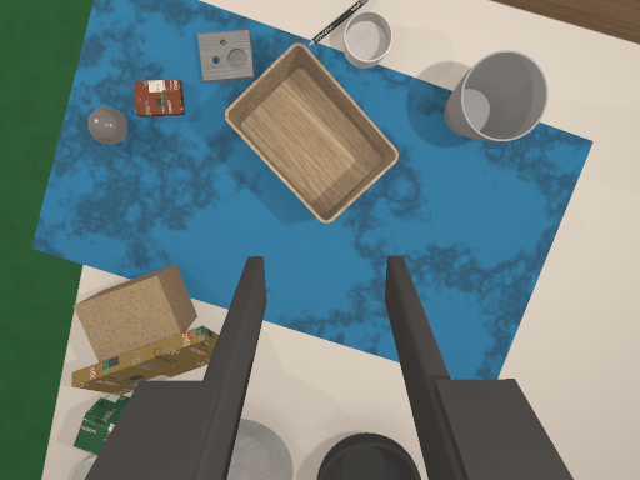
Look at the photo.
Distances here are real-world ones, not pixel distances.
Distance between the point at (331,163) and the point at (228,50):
18.1cm
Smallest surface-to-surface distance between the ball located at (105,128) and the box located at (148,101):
1.3cm
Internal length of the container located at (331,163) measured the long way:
15.4cm
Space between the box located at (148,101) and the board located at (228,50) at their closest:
2.8cm
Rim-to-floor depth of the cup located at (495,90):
10.3cm
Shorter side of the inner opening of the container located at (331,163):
10.4cm
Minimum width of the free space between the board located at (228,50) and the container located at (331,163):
2.4cm
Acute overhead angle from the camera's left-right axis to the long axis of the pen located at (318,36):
38°
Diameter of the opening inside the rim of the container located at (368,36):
5.2cm
